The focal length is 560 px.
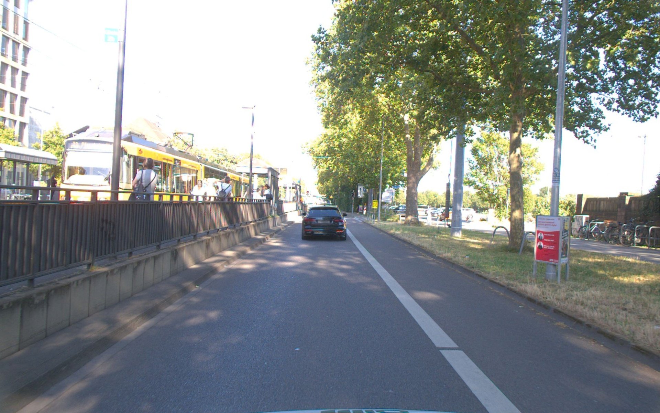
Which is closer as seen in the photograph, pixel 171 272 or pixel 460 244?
pixel 171 272

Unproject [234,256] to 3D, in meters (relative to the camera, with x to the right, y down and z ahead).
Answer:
(-2.57, 1.31, 14.21)

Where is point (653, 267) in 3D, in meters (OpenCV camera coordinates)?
(7.66, 1.48, 13.37)

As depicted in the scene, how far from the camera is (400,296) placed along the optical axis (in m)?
9.16

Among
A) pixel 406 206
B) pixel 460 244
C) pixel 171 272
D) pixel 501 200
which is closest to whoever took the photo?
pixel 171 272

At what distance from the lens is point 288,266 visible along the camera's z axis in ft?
42.7

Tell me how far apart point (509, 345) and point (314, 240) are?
52.8 feet

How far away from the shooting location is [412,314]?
773 cm

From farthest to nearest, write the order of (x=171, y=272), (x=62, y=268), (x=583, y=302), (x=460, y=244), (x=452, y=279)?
(x=460, y=244) → (x=452, y=279) → (x=171, y=272) → (x=583, y=302) → (x=62, y=268)

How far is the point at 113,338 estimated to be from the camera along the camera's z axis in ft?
19.3

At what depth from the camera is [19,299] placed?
16.3ft

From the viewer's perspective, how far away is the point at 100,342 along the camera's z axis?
5.59 meters

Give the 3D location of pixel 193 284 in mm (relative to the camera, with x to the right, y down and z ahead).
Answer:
(-2468, 1355, 9664)

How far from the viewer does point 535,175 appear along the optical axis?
60967mm

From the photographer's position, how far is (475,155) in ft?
197

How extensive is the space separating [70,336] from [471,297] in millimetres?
6202

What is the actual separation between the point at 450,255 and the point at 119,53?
9898mm

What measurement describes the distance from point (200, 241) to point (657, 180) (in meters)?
22.0

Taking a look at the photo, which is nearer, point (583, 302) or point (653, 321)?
point (653, 321)

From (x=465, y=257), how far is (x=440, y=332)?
7.88 m

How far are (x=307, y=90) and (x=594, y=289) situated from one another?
107 feet

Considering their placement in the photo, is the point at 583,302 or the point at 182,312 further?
the point at 583,302

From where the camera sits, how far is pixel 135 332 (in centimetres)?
631
